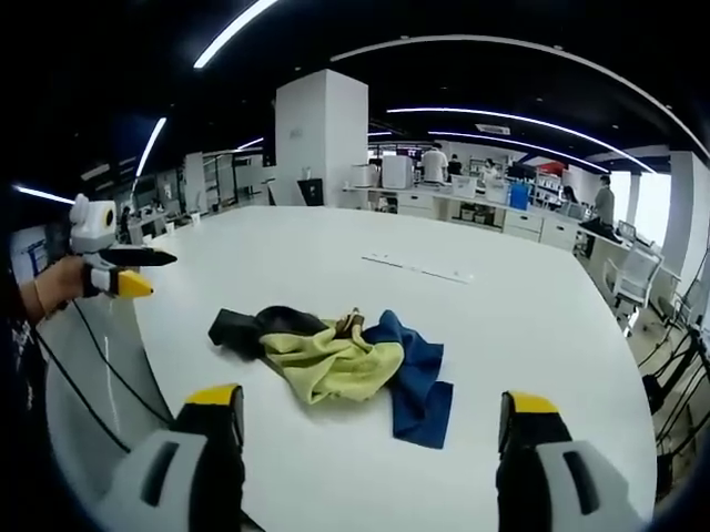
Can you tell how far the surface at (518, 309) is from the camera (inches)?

around 16.2 in

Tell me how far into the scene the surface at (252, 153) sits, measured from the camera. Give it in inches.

around 209.7 in

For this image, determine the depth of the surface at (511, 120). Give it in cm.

around 385.7 cm

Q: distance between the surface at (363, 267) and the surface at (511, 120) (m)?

around 6.275 m

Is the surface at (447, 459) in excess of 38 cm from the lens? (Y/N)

N

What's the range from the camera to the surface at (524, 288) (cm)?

around 49.0 cm

